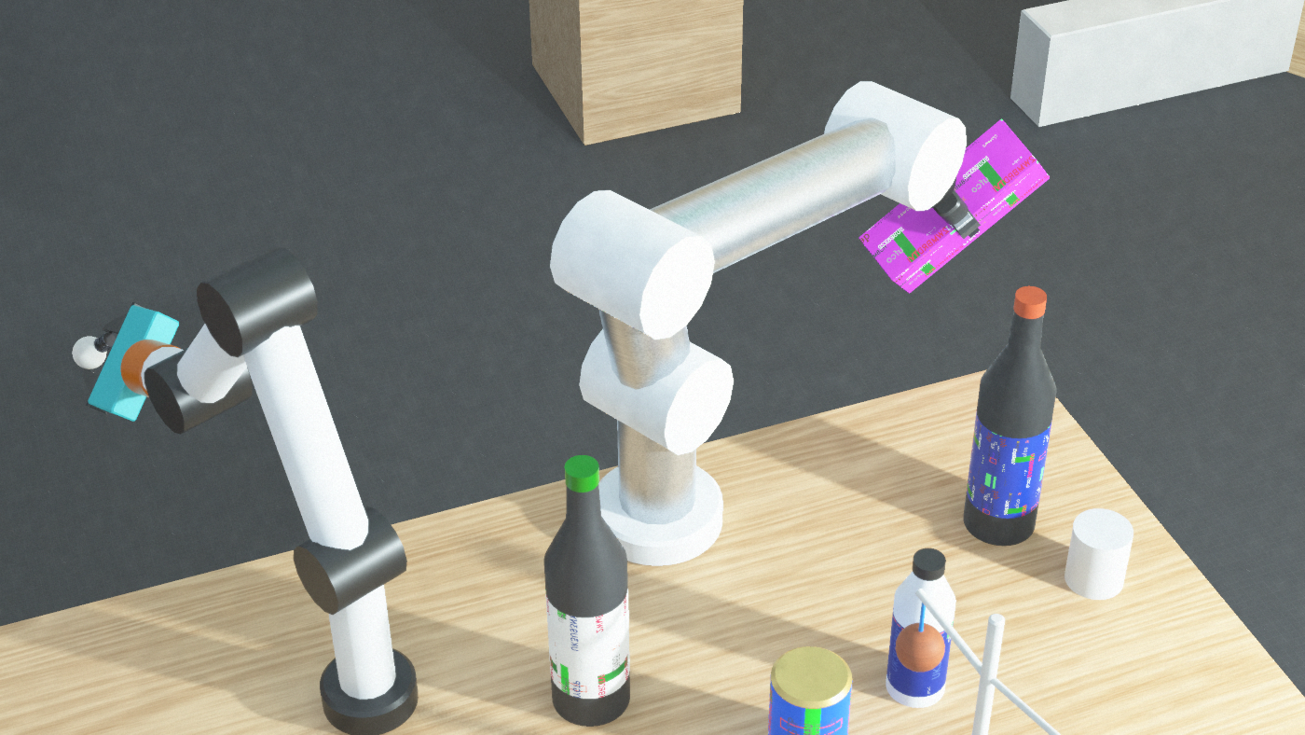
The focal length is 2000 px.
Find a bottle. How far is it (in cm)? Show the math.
Position in the image: (1011, 431)
Endpoints: (977, 410), (1050, 421)
Span in pixels = sqrt((1050 - 977)^2 + (421 - 410)^2) = 74 px
Physical span ≈ 7.3 cm
Depth = focal length * physical span / span in pixels = 2000 * 7.3 / 74 = 197.3 cm
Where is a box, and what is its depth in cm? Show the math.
Position in the image: (984, 194)
Endpoints: (882, 266), (1026, 148)
Span in pixels = sqrt((1026 - 882)^2 + (266 - 148)^2) = 186 px
Physical span ≈ 21.2 cm
Depth = focal length * physical span / span in pixels = 2000 * 21.2 / 186 = 228.0 cm
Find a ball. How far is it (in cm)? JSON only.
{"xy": [920, 647], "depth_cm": 171.9}
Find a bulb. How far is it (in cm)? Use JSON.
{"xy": [92, 350], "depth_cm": 209.1}
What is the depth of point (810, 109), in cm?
410.5
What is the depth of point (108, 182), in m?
3.92
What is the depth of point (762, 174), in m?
1.96
